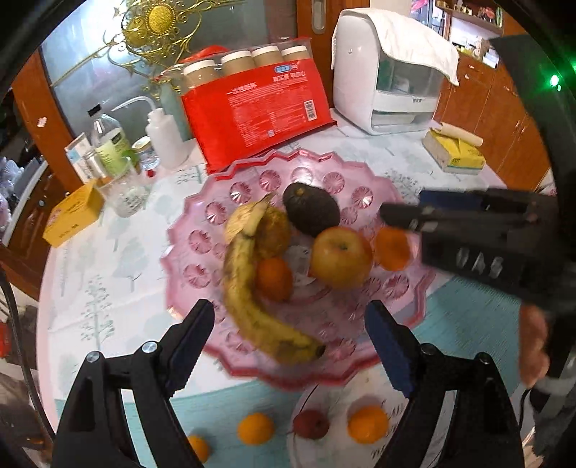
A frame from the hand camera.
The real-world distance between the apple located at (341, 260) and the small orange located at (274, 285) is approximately 6.7 cm.
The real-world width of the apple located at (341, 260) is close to 6.1 cm.
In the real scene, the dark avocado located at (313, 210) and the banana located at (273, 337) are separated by 12.9 cm, point to point.
